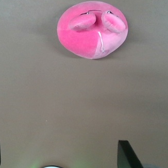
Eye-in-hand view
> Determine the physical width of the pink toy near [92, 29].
16.3 centimeters
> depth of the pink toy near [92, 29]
45.9 centimeters
